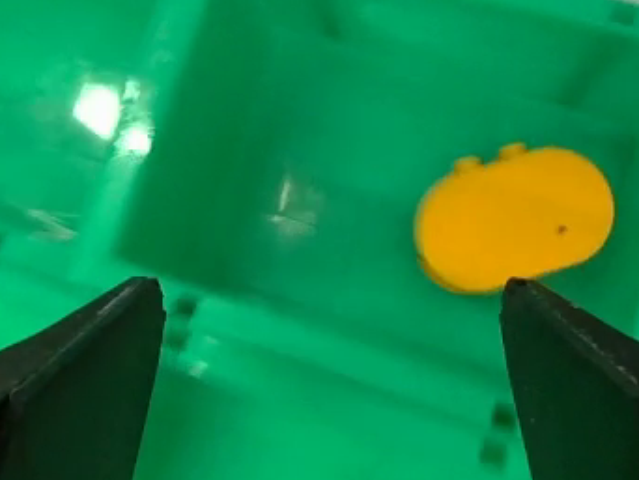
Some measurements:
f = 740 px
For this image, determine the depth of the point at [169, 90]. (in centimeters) I'd estimate 20.5 centimeters.
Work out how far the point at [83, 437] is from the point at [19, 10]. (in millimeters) Best guess: 252 millimeters.
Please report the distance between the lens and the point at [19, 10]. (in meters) About 0.307 meters.
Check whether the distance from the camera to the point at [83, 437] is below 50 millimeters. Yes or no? No.
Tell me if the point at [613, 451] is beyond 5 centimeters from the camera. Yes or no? Yes.
